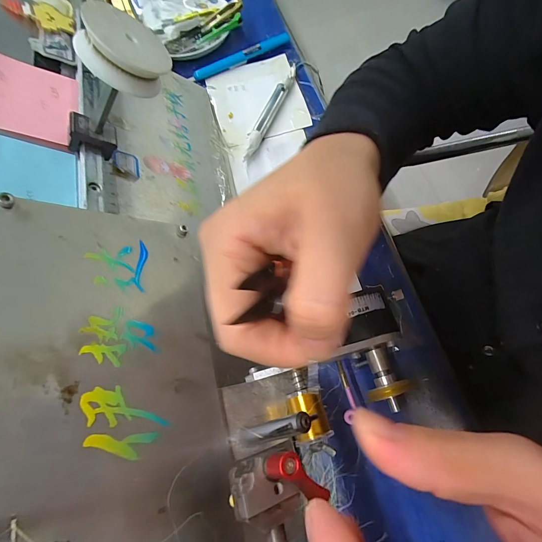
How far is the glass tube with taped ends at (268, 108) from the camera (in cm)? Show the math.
Edge pixels: (296, 65), (243, 159)
Real span across the view ≈ 13.1 cm
Span in the image = √((296 - 243)² + (159 - 65)²) = 108 px
Focal length ≈ 320 px
Distance from the camera = focal length × real span / span in the image = 320 × 13.1 / 108 = 38.8 cm
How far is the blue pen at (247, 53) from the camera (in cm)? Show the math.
Edge pixels: (194, 78), (290, 36)
Real span across the view ≈ 14.0 cm
Span in the image = √((290 - 194)² + (78 - 36)²) = 105 px
Distance from the camera = focal length × real span / span in the image = 320 × 14.0 / 105 = 42.7 cm
